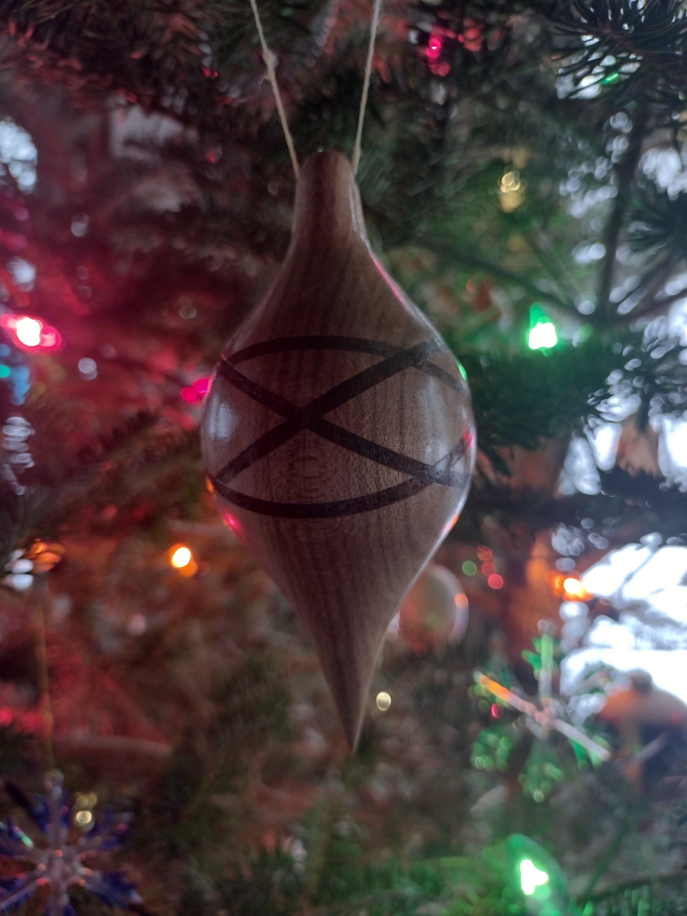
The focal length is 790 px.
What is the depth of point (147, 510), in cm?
30.9
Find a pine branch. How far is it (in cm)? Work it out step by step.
Location: (620, 207)
Edge pixels: (600, 315), (640, 99)
Span in pixels = sqrt((640 - 600)^2 + (315 - 99)^2) = 220 px
Real span: about 7.8 cm
Depth = focal length * real span / span in pixels = 790 * 7.8 / 220 = 28.0 cm
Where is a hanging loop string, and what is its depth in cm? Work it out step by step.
Location: (45, 681)
Edge pixels: (39, 595), (50, 771)
Span in pixels = sqrt((50 - 39)^2 + (771 - 595)^2) = 176 px
Real span: about 6.5 cm
Depth = focal length * real span / span in pixels = 790 * 6.5 / 176 = 29.2 cm
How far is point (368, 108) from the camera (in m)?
0.226
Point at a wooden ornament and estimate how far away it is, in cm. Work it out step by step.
Location: (340, 435)
Edge pixels: (326, 156), (354, 742)
Span in pixels = sqrt((354 - 326)^2 + (742 - 156)^2) = 587 px
Real span: about 13.2 cm
Depth = focal length * real span / span in pixels = 790 * 13.2 / 587 = 17.8 cm
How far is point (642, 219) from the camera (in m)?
0.263
